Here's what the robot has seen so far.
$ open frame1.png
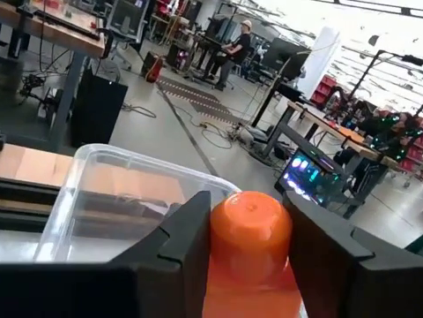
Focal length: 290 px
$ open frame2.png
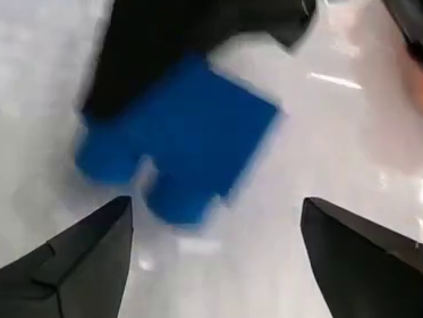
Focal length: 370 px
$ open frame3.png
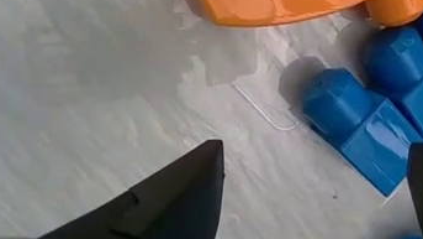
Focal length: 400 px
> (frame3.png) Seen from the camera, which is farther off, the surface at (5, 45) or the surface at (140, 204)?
The surface at (5, 45)
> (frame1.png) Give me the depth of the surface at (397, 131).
2.92 m
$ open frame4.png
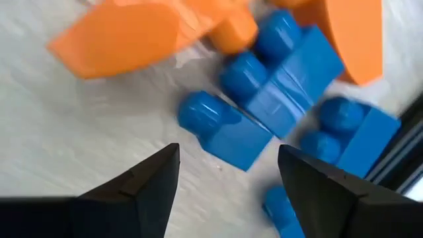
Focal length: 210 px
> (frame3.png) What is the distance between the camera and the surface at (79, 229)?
0.07 m
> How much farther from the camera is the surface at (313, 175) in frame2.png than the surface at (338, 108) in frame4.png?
0.06 m
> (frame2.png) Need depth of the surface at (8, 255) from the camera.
0.13 m
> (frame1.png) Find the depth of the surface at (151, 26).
4.89 m
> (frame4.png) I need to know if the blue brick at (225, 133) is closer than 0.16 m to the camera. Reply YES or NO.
YES
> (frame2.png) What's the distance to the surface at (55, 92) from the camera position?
0.16 m
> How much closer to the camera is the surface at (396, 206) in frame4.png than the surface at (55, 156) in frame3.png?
0.13 m
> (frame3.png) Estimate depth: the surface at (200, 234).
0.09 m
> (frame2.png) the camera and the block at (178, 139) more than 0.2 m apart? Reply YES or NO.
NO
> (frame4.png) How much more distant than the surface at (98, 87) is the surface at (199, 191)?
0.05 m
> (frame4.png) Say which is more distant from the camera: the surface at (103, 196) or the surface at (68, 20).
The surface at (68, 20)
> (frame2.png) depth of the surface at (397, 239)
0.08 m
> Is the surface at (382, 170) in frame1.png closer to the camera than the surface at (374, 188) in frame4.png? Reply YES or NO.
NO
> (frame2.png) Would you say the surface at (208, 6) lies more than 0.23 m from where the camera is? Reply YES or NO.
NO
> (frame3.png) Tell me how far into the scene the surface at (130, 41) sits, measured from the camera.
0.17 m
